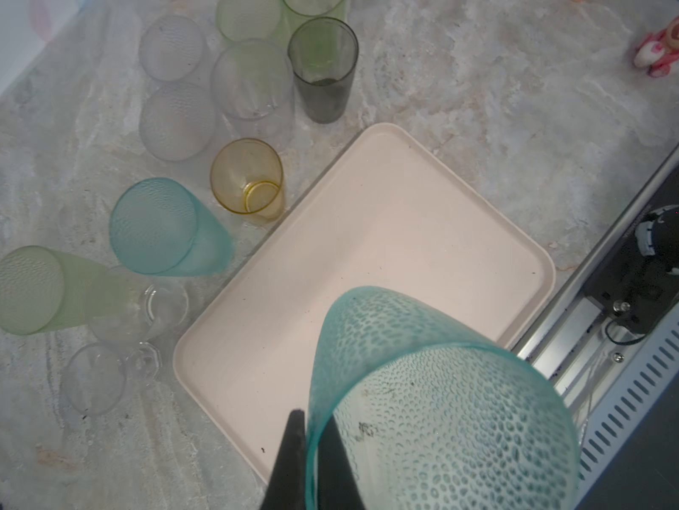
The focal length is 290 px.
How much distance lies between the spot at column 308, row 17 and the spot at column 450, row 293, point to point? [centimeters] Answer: It's about 31.8 centimeters.
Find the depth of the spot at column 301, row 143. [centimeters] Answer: 36.6 centimeters, roughly.
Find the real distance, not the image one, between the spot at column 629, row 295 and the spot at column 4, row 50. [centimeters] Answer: Roughly 84.5 centimeters in a straight line.
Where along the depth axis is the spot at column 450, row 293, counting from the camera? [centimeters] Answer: It's roughly 33.9 centimeters from the lens.
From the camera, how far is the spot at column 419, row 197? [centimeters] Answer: It's about 35.5 centimeters away.
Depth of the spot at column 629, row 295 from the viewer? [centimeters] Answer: Maybe 33.6 centimeters.
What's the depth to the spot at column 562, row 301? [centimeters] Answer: Roughly 34.3 centimeters from the viewpoint.
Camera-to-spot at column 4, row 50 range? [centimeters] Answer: The depth is 36.9 centimeters.
